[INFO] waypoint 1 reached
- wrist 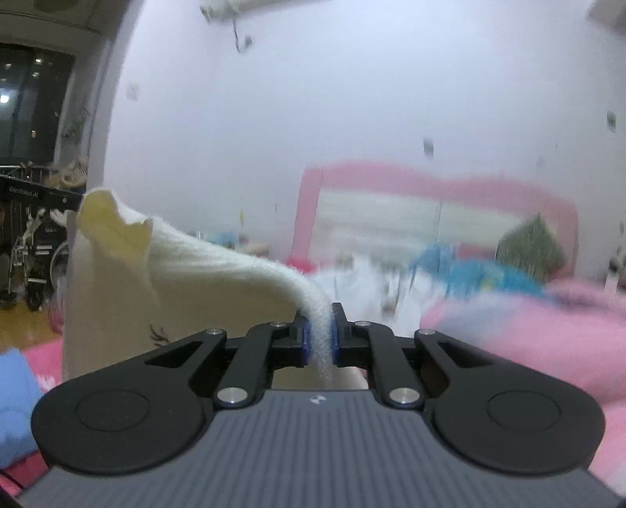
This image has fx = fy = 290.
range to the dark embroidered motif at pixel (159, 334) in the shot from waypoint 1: 155 millimetres
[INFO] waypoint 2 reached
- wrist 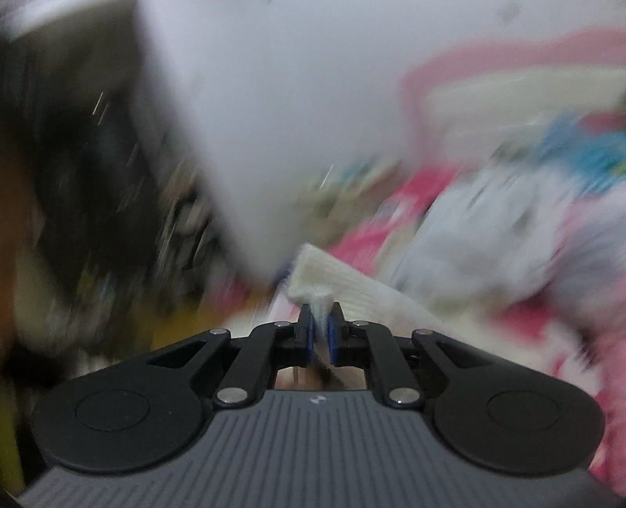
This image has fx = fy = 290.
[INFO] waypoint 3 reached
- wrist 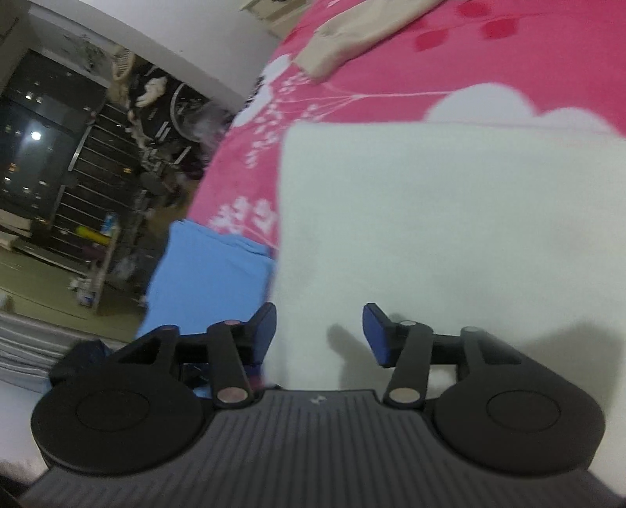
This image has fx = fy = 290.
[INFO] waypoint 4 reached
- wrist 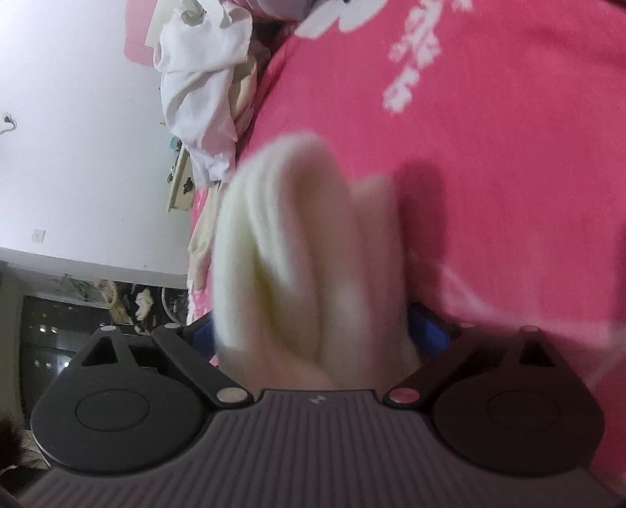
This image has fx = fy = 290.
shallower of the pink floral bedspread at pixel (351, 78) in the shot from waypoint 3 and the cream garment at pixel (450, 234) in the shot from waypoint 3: the cream garment
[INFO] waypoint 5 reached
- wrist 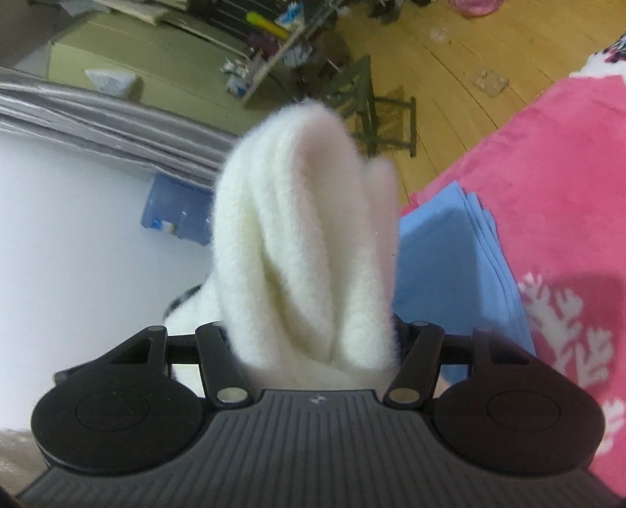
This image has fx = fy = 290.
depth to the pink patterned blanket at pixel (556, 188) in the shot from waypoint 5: 169 millimetres
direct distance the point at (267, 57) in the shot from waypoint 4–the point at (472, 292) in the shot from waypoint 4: 458 millimetres
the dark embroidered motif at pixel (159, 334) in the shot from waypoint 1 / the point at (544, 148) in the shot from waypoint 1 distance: 1898 millimetres
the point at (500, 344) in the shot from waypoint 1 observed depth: 401 millimetres
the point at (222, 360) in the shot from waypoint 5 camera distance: 74 millimetres
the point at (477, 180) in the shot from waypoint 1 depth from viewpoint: 1375 millimetres
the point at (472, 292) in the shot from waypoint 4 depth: 113 millimetres
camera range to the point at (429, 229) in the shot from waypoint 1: 1441 millimetres
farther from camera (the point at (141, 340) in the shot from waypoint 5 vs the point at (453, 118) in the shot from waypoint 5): the point at (453, 118) in the shot from waypoint 5
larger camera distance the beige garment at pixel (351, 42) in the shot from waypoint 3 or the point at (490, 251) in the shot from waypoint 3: the beige garment at pixel (351, 42) in the shot from waypoint 3
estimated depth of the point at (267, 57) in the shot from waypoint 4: 385 millimetres
